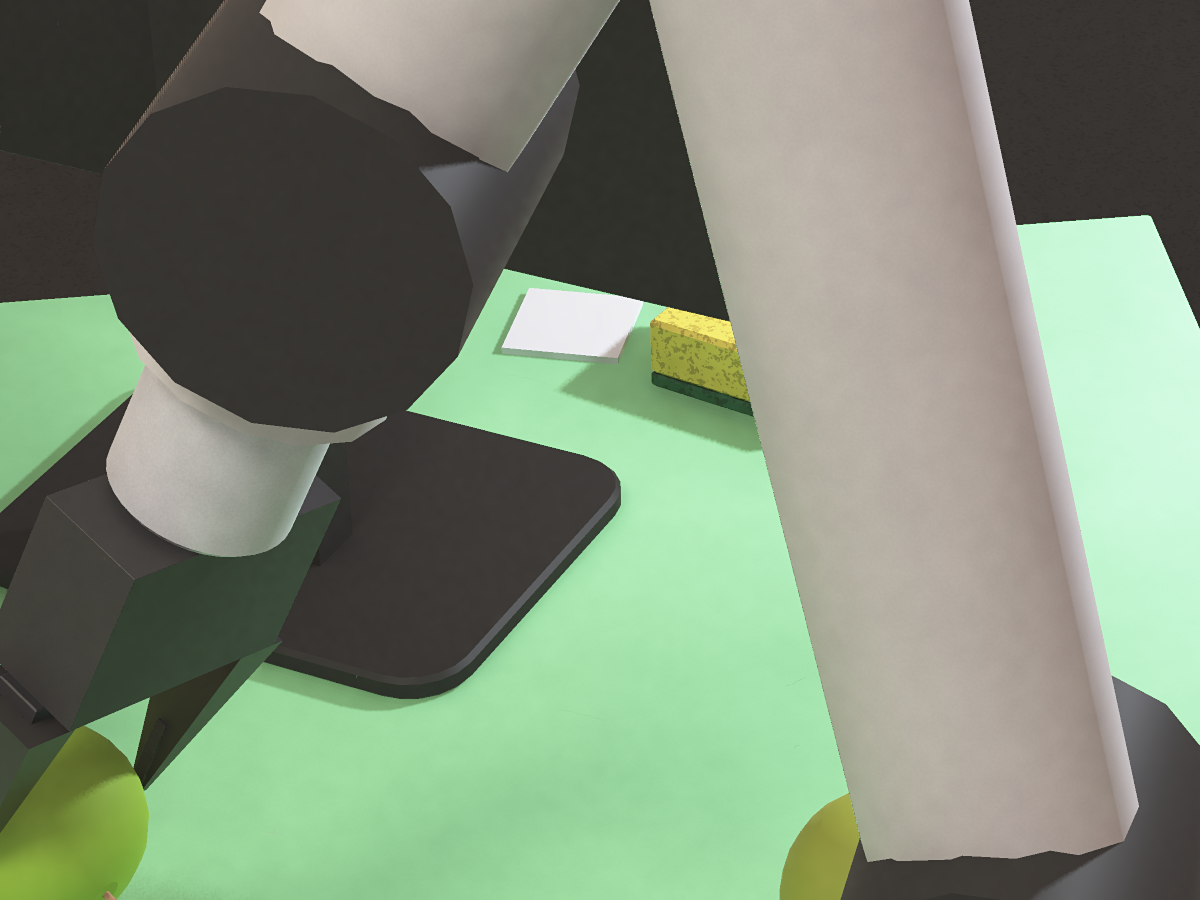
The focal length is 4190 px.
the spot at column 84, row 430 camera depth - 1.73 m
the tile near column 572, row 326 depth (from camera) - 1.79 m
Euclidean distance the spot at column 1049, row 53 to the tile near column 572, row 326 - 2.27 m
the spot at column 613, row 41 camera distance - 1.47 m
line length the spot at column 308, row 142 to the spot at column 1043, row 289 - 0.75 m
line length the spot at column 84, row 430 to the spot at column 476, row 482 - 0.18 m
